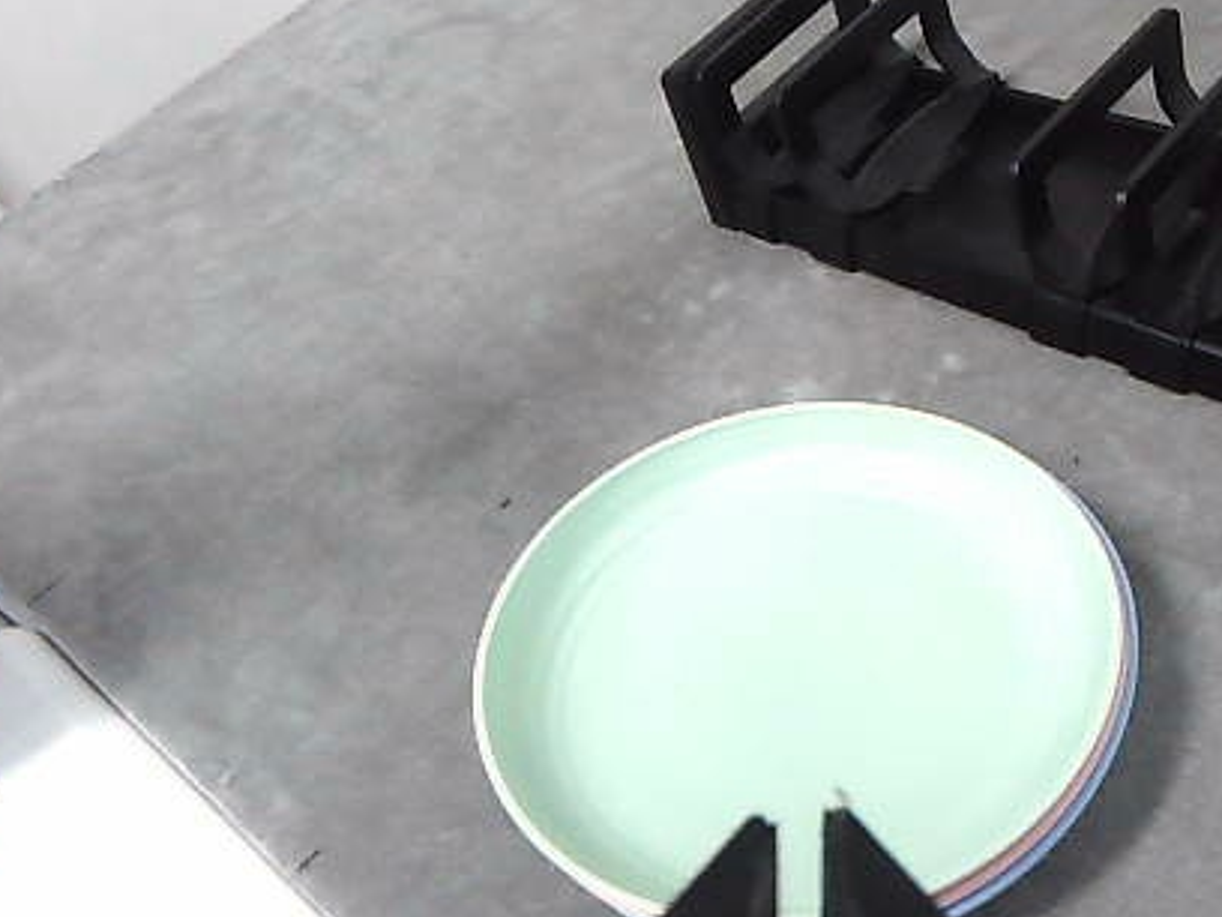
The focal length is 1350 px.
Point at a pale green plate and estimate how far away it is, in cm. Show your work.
Pixel: (801, 612)
Edges: (482, 755), (1126, 591)
Span in pixels = √((1126 − 482)² + (755 − 591)²) = 665 px
Physical span ≈ 20.5 cm
Distance = focal length × physical span ÷ span in pixels = 1350 × 20.5 ÷ 665 = 41.6 cm
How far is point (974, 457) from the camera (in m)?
0.467
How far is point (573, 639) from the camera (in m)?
0.463
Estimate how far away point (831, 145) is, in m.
0.568
